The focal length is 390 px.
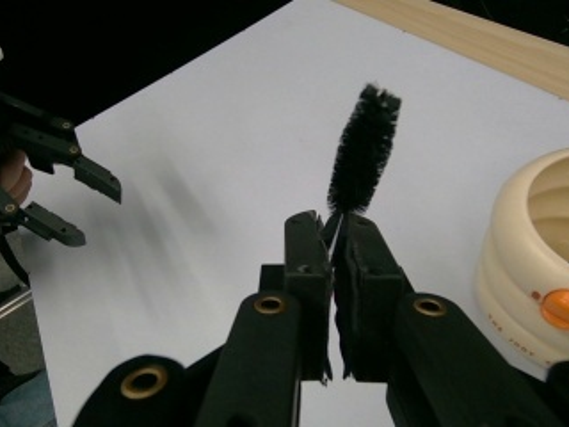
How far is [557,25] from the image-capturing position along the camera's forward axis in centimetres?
116.8

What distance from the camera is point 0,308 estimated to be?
1.30 meters

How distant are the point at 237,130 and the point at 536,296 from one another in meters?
0.34

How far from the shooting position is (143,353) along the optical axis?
1.009ft

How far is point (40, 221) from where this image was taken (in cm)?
26.0

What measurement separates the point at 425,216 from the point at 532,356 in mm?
124

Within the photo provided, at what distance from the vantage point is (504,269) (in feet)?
0.67

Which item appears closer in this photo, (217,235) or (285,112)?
(217,235)

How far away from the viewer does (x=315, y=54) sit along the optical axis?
1.594 feet

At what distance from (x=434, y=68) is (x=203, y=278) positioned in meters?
0.32

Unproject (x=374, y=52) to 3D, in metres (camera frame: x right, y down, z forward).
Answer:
(0.107, -0.191, 0.457)

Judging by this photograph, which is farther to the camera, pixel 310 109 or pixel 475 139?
pixel 310 109

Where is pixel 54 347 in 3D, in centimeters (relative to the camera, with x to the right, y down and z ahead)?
(-20.0, 11.6, 33.4)

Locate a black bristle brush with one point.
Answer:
[363,150]

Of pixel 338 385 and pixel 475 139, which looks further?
pixel 475 139

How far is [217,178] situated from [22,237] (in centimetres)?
23.5

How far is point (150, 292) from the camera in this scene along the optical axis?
1.121 feet

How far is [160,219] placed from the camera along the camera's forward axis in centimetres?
39.0
